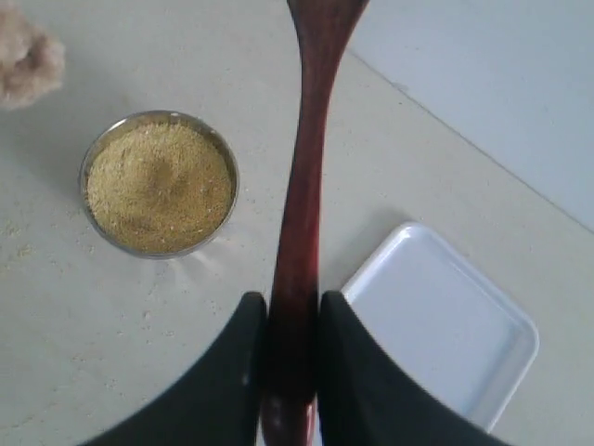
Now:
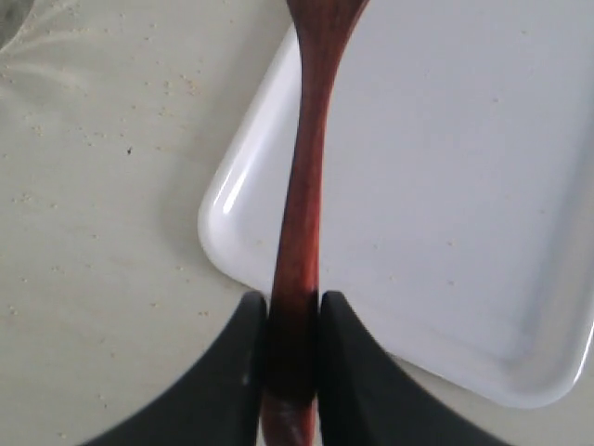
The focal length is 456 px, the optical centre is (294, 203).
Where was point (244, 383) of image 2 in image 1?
on the gripper
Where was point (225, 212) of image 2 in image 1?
hidden
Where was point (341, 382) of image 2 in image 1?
on the gripper
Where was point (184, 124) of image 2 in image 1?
hidden
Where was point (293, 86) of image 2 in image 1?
hidden
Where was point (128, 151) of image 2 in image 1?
hidden
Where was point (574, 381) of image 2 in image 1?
out of view
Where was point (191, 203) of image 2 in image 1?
hidden
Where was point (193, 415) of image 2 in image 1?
on the gripper
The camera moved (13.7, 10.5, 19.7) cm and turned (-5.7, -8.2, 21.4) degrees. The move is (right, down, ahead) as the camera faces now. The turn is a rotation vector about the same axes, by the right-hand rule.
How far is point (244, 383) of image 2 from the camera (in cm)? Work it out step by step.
In image 1: it moves with the camera, so can't triangulate
Depth ≈ 7.6 cm
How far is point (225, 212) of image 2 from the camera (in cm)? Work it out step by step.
In image 1: hidden, so can't triangulate
Depth ≈ 24.5 cm
